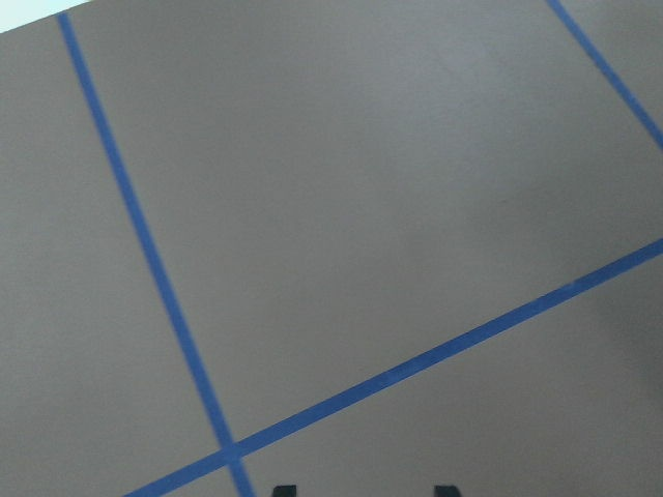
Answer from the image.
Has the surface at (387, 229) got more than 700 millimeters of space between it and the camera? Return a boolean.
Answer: False
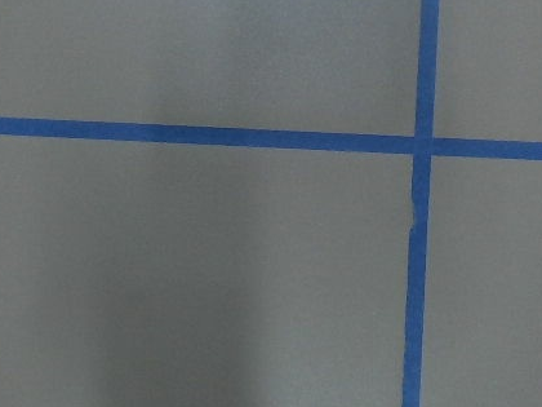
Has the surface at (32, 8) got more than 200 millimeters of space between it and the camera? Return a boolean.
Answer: True
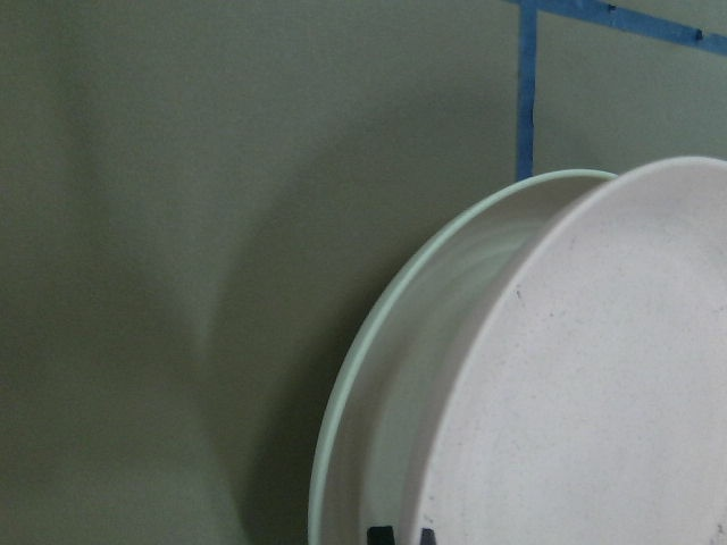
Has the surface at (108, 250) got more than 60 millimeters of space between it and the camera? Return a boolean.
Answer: True
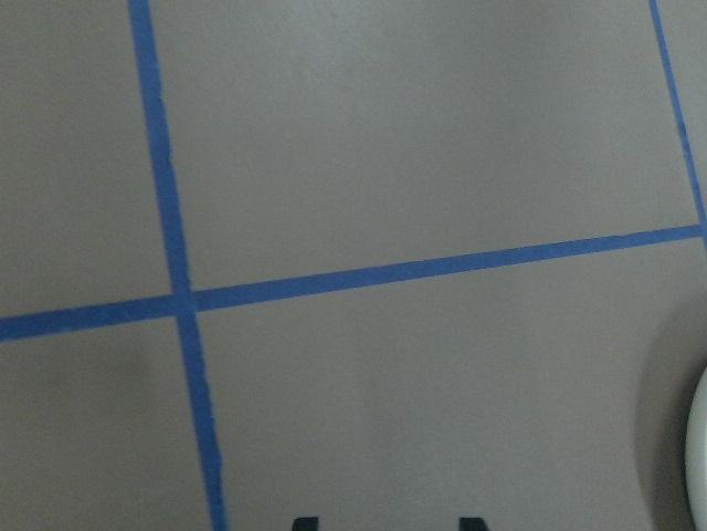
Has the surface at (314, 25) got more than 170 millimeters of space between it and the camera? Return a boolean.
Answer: True
